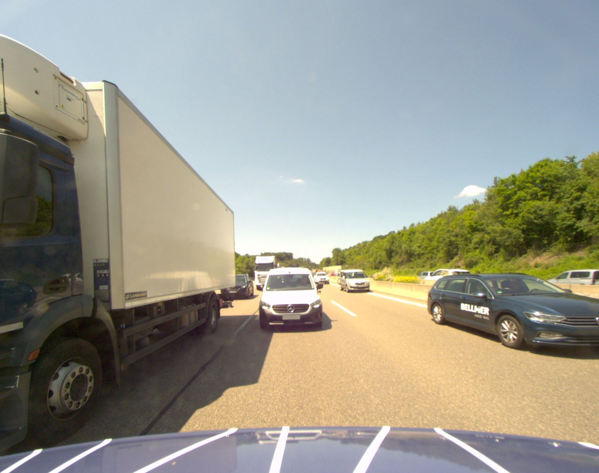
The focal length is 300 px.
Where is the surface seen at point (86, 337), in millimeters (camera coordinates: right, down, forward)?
(-2540, 1203, 3274)

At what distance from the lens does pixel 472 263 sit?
190 feet

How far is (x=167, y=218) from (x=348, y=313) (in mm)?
8914

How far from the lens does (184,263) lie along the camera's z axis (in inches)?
229

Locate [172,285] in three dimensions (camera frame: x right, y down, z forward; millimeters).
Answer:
(-2286, 874, 5104)

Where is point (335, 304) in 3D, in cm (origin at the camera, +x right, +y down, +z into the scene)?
(179, 361, 1519)

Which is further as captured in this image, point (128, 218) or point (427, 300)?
point (427, 300)

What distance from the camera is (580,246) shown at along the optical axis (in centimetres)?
4088

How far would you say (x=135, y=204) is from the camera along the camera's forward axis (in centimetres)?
410

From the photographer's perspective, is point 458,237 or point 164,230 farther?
point 458,237

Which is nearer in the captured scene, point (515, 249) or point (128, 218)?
point (128, 218)

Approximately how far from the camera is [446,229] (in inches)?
2736

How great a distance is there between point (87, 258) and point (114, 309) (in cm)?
69

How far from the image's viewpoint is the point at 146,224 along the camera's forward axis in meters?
4.39

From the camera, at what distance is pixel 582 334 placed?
17.7 feet

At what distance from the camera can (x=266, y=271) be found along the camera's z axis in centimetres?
3740

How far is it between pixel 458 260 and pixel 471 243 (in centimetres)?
613

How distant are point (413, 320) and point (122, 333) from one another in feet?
29.0

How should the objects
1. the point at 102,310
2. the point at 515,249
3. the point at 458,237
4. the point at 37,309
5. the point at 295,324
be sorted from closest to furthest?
the point at 37,309
the point at 102,310
the point at 295,324
the point at 515,249
the point at 458,237

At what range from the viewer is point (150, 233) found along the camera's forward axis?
4.47 m

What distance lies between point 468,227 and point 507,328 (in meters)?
67.9

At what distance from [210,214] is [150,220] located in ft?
11.2

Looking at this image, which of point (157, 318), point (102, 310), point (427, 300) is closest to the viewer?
point (102, 310)
